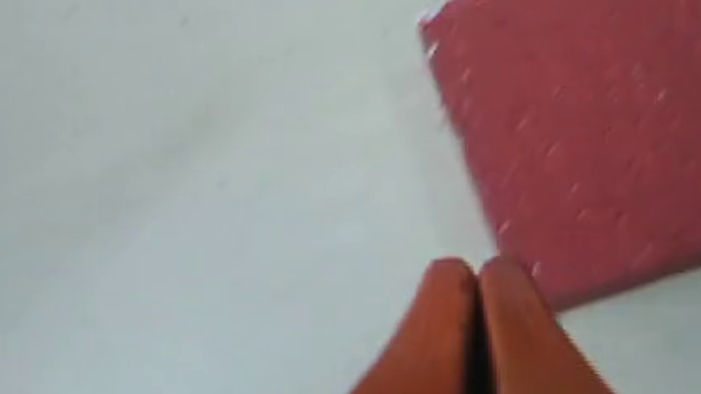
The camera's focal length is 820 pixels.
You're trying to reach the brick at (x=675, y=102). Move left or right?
right

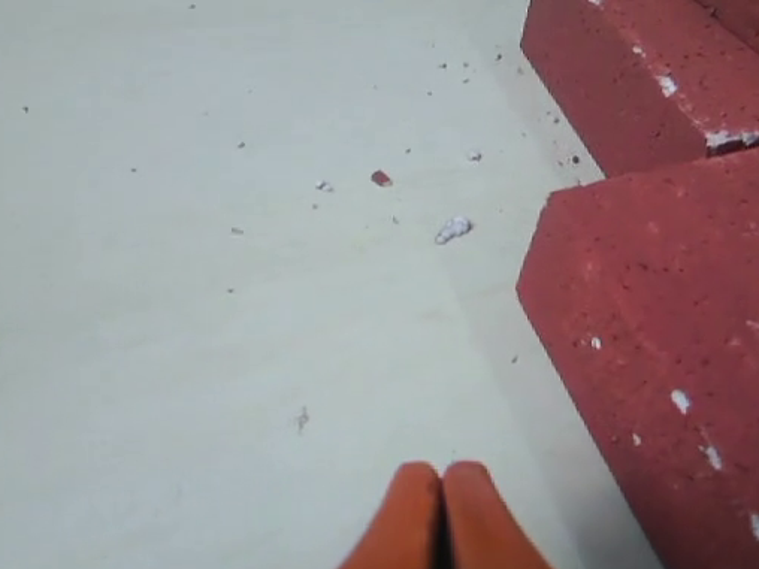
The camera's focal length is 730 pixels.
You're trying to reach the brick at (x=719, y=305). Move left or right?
right

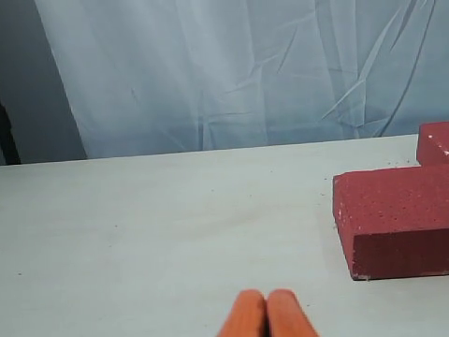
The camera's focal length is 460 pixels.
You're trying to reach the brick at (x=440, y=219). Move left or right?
right

